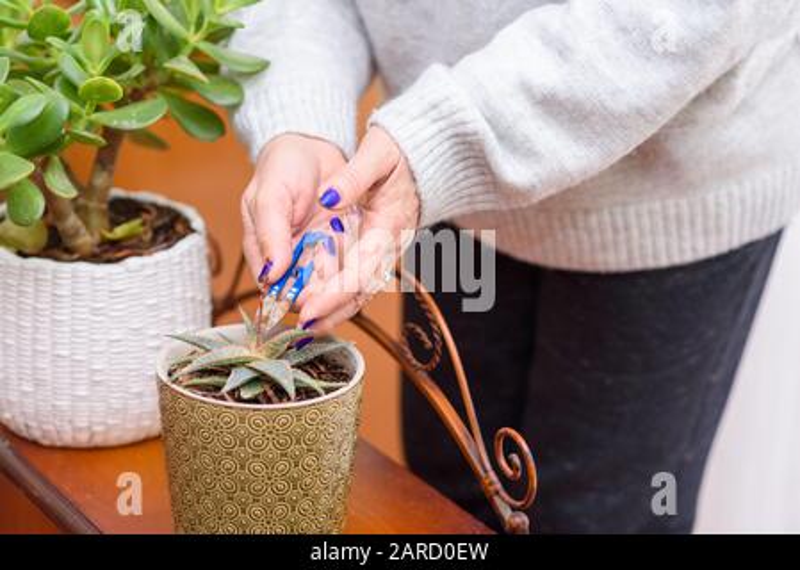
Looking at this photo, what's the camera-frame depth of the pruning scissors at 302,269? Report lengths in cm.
126.9 cm
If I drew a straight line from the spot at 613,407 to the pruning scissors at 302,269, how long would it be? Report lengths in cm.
45.3 cm
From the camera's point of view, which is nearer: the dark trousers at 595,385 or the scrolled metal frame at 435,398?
The scrolled metal frame
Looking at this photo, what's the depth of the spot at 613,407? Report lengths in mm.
1622 mm
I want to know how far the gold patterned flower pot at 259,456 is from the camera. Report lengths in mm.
1192 mm
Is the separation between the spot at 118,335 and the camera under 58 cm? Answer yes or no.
No
